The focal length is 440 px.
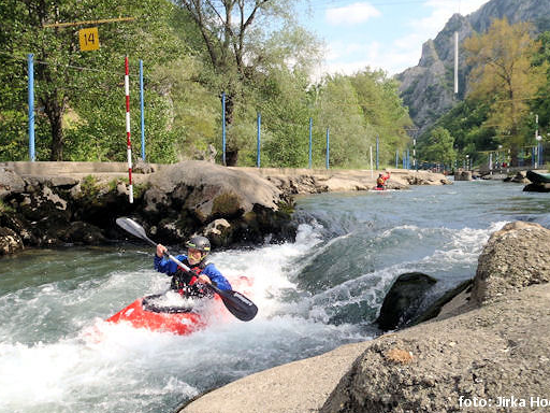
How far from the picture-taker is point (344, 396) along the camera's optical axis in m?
1.71

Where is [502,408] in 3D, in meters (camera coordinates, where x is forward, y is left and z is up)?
(1.37, -0.69, -0.62)

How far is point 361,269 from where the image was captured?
6.68 m

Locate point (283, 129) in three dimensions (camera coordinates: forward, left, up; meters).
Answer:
(22.89, -0.41, 4.02)

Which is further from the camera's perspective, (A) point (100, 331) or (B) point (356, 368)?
(A) point (100, 331)

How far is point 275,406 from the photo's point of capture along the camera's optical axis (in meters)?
2.35

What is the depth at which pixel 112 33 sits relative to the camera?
39.3 ft

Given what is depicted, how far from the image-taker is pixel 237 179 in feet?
32.7

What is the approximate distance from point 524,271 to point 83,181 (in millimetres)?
8762

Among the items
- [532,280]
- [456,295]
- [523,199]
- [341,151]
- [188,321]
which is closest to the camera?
[532,280]

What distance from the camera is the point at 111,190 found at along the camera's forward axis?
9.42 meters

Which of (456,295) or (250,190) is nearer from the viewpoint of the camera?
(456,295)

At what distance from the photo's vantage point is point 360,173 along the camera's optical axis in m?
26.8

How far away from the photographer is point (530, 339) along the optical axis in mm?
1708

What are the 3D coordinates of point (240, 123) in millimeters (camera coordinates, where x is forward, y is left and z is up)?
(20331, 1634, 3882)

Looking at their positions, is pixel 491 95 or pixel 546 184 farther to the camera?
pixel 491 95

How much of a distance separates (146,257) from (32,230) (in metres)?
2.35

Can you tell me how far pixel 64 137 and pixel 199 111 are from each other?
6.21 meters

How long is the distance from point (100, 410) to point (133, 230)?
130 inches

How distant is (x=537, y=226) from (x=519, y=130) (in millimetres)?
53383

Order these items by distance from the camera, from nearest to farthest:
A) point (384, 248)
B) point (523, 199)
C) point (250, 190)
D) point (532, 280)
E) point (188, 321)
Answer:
point (532, 280) < point (188, 321) < point (384, 248) < point (250, 190) < point (523, 199)

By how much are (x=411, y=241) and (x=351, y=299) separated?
3.00 m

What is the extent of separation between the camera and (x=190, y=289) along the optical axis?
17.2ft
